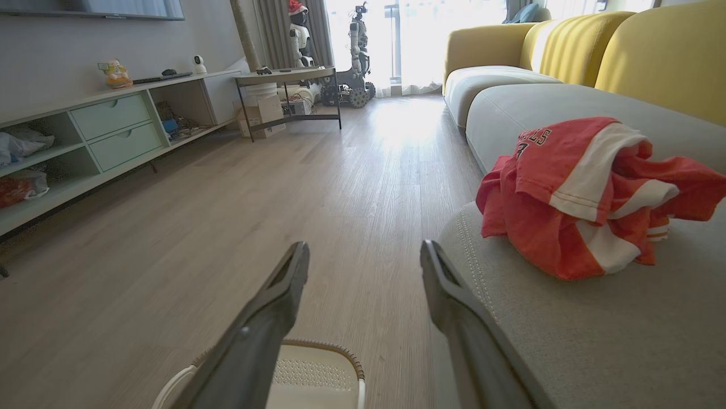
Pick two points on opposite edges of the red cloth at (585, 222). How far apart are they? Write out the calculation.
Actual size ≈ 15.0 cm
Edges: (558, 276), (634, 130)
Size in pixels = √((634 - 558)² + (276 - 130)²) = 165 px
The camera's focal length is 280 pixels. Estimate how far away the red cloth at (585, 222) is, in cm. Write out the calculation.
Depth = focal length · actual size / size in pixels = 280 · 15.0 / 165 = 25.5 cm
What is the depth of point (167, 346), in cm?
69.1
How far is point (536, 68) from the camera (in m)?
2.11
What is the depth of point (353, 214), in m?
1.17
